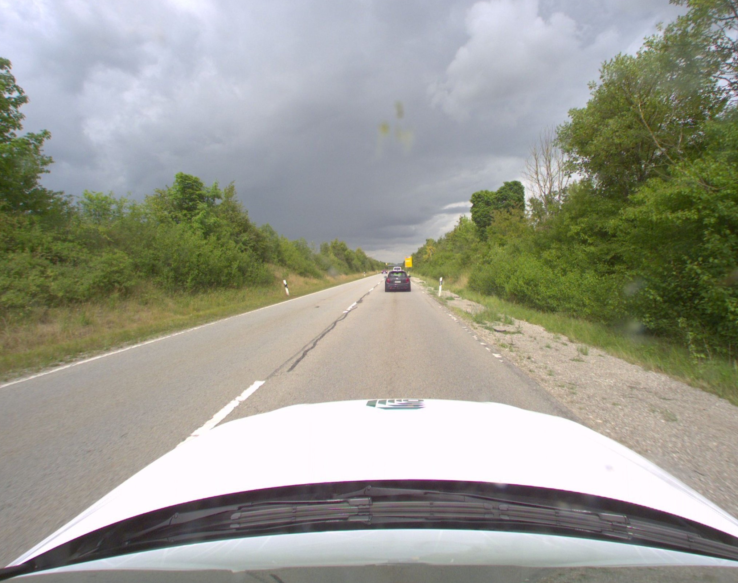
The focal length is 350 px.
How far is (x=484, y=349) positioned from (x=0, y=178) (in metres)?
17.5

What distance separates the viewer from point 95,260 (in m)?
13.2

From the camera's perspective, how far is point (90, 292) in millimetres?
12104

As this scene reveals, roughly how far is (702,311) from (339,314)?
932 cm

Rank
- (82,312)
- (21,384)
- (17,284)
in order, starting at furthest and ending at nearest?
(82,312) > (17,284) > (21,384)

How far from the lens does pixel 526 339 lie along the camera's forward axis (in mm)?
7467

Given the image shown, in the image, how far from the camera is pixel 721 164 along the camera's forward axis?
6.03 metres

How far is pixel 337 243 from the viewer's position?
75896mm

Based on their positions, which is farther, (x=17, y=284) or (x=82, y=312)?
(x=82, y=312)

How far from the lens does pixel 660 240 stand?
25.2 feet

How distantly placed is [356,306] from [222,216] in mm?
15988

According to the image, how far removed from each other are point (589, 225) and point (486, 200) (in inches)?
1087

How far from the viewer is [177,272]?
1707 centimetres

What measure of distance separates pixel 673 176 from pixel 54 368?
11.6 meters

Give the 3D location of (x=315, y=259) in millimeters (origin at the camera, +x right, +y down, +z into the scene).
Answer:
(-8100, -4945, 54982)

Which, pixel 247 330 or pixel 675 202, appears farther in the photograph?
pixel 247 330

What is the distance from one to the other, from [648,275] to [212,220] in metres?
20.9

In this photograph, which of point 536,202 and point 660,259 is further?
point 536,202

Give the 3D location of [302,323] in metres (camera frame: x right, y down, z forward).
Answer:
(-1.86, 0.88, 10.29)

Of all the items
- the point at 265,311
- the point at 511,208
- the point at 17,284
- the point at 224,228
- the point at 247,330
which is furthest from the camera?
the point at 511,208

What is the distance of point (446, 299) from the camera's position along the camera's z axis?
1728cm

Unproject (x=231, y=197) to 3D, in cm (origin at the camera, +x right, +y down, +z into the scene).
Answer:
(-1066, -731, 2780)

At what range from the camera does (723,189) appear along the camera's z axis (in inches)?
207
